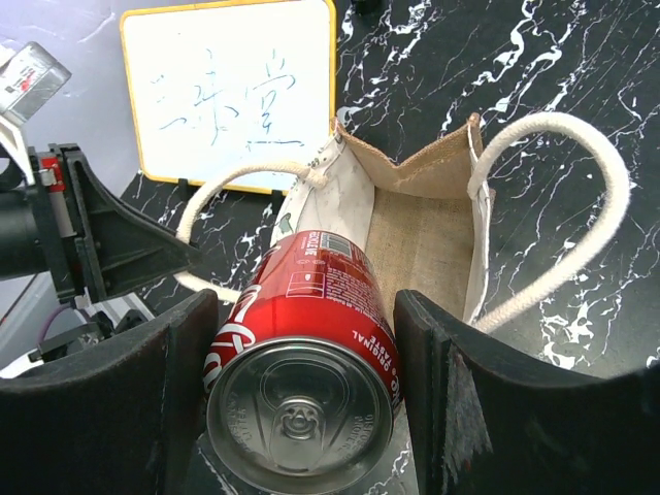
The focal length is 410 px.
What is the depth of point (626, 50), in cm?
41.9
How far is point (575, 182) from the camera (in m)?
0.404
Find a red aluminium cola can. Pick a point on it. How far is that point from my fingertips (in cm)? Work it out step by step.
Where the fingertips would meet: pixel (308, 297), depth ≈ 14.9 cm
Red aluminium cola can: pixel (301, 368), depth ≈ 10.9 cm
Forward = object depth − fingertip depth = 10.9 − 14.9 = -4.0 cm
Right of the fingertips ≈ 0.0 cm
Down from the fingertips ≈ 1.5 cm
Total distance = √(forward² + right² + down²) = √((-4.0)² + 0.0² + 1.5²) = 4.3 cm
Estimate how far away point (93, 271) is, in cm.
25.6
